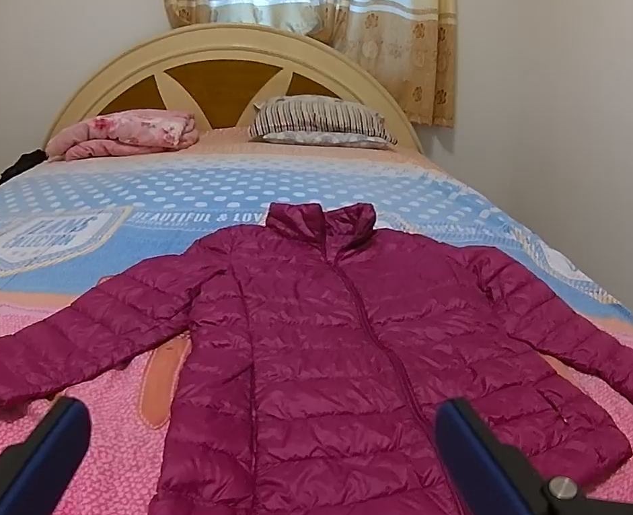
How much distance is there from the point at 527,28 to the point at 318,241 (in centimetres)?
192.1

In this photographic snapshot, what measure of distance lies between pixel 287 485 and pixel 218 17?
201.5cm

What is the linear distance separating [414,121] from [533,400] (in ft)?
5.966

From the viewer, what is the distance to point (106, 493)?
252 mm

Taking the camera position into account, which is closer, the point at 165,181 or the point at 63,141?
the point at 165,181

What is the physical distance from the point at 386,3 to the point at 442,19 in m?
0.292

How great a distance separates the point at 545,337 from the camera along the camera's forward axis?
48.9cm

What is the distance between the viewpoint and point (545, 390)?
1.257ft

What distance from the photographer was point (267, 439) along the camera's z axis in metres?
0.312

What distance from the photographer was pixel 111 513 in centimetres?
23.8

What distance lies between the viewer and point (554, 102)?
166.4 centimetres

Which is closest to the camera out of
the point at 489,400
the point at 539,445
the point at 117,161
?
the point at 539,445

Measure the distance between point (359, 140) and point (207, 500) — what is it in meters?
1.562

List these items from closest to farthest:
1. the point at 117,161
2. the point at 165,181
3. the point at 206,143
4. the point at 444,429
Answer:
1. the point at 444,429
2. the point at 165,181
3. the point at 117,161
4. the point at 206,143

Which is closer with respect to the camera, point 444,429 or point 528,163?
point 444,429

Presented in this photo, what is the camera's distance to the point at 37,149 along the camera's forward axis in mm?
1720

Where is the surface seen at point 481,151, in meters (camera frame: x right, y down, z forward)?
(0.917, -0.581, 2.099)

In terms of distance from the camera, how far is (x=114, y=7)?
1.602 meters

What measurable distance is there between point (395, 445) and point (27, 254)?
26.64 inches

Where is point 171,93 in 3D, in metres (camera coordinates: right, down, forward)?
(-0.664, -0.791, 1.774)

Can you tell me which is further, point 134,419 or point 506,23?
point 506,23

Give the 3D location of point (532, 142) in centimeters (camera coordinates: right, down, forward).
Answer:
(115.4, -60.9, 191.1)

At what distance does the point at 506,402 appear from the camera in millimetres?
364
